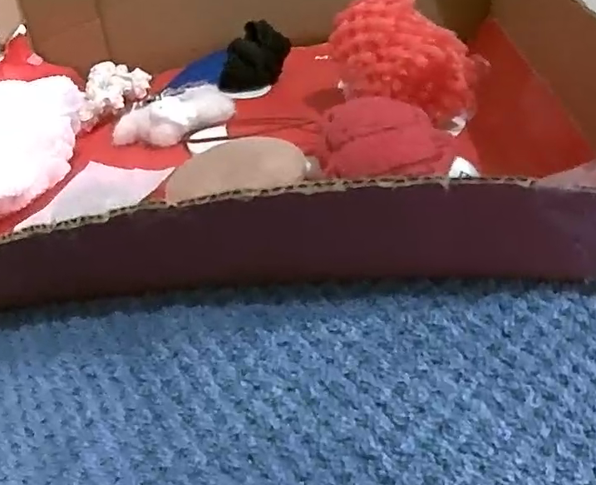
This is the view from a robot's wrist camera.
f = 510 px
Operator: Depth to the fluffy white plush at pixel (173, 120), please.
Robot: 23.6 cm
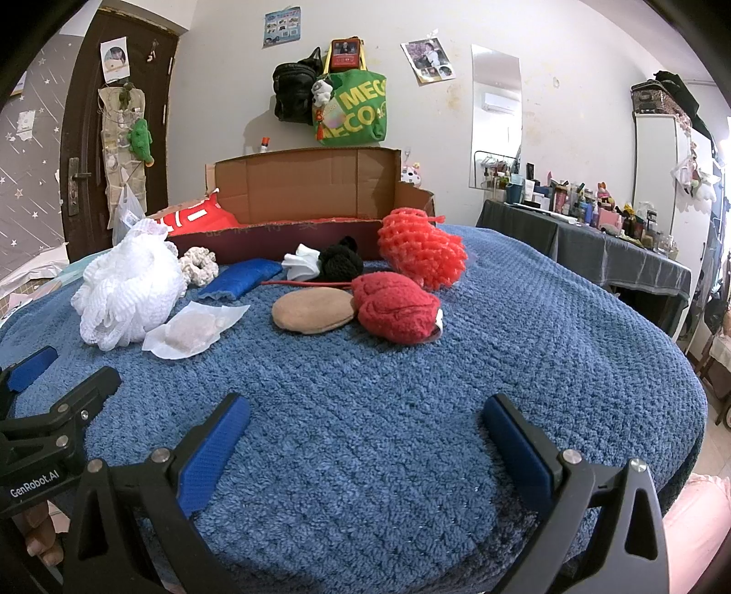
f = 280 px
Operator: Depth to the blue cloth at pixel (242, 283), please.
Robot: 20.7 cm
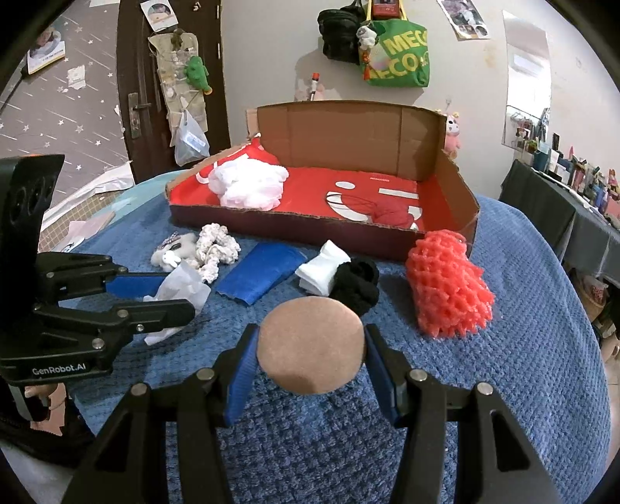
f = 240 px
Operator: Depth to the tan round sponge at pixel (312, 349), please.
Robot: 10.3 cm
